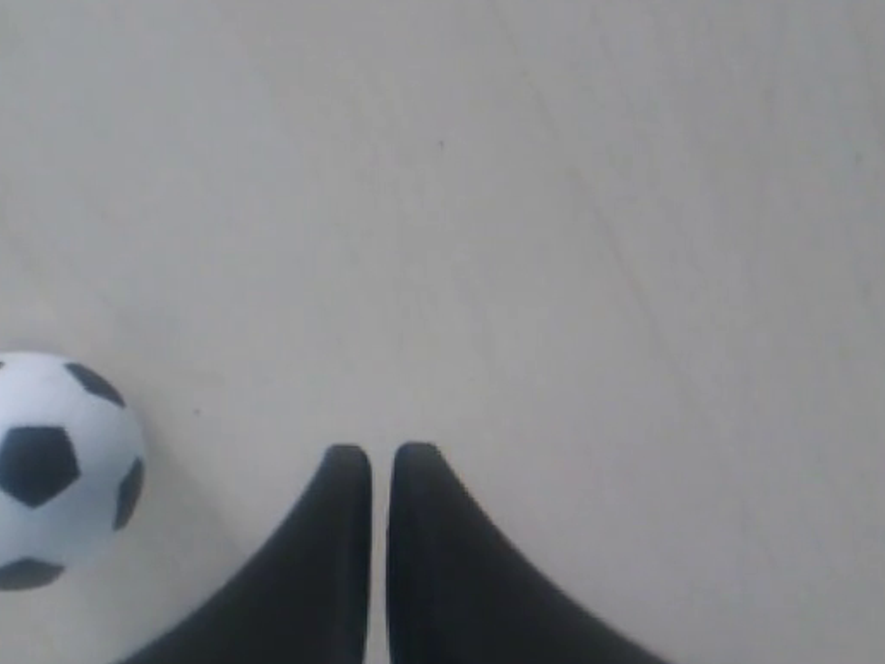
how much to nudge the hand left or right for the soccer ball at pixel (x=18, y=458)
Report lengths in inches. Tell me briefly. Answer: 2.0 inches left, approximately.
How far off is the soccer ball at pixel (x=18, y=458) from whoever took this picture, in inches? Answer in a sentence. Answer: The camera is 4.4 inches from the soccer ball at pixel (x=18, y=458).
